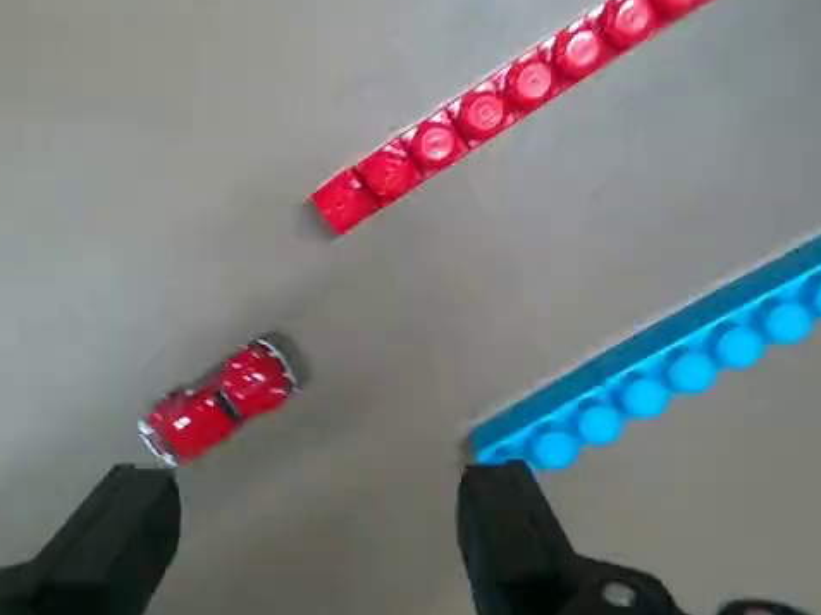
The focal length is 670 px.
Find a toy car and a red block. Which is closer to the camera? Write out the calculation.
Toy car: at (203, 412), depth ≈ 43.4 cm
Red block: at (345, 202), depth ≈ 39.4 cm
Comparison: 39.4 < 43.4
Closer: red block
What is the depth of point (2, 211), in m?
0.451
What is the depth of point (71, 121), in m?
0.436
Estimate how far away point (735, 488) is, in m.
0.470
